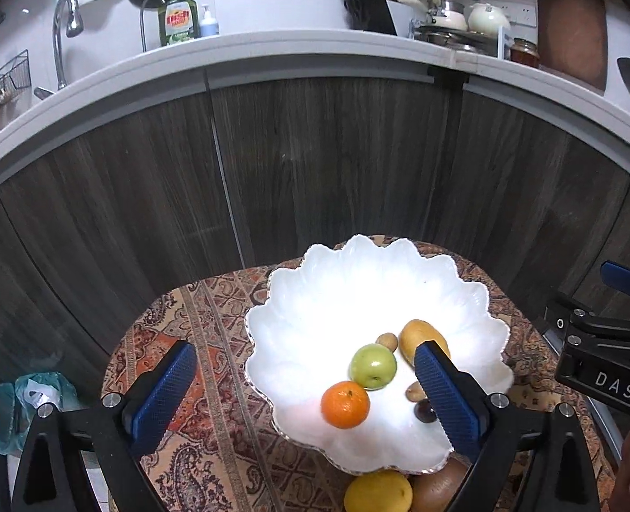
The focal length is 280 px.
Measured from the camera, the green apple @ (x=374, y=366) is 24.7cm away.
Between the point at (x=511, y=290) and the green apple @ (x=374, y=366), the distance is 37.3cm.
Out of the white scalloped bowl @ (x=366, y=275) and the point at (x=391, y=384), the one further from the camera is the white scalloped bowl @ (x=366, y=275).
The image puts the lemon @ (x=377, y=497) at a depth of 14.5cm.
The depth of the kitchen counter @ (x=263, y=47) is 27.5cm.
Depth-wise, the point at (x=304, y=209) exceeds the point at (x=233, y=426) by 24.9cm.
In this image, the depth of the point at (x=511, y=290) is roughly 42.9cm.
